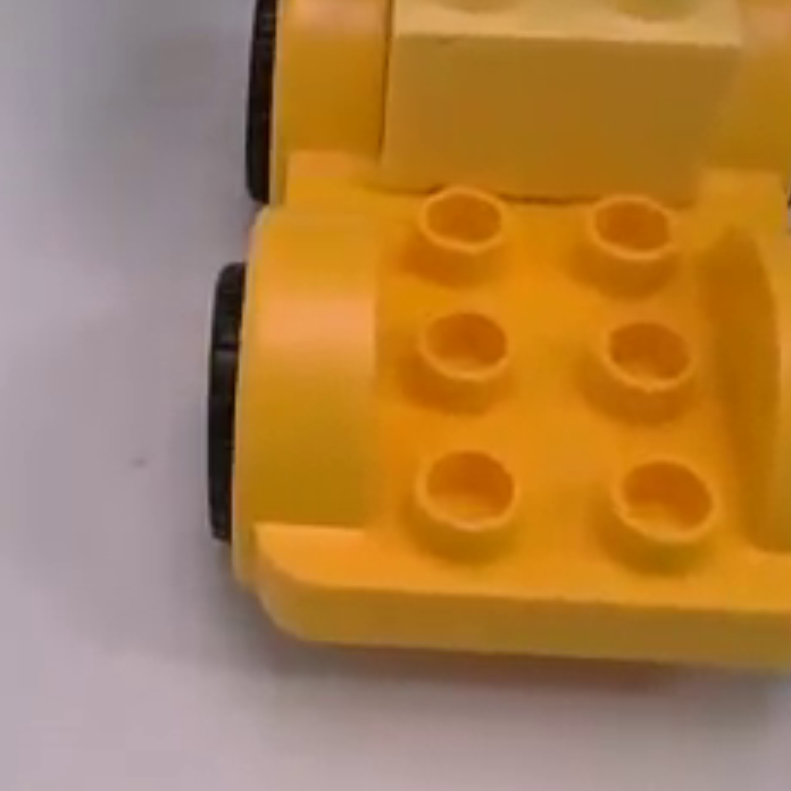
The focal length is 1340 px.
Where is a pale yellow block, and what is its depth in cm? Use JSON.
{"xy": [560, 22], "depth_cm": 12.2}
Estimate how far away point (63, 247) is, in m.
0.162
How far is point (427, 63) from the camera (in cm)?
12.4
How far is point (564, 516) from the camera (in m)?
0.113
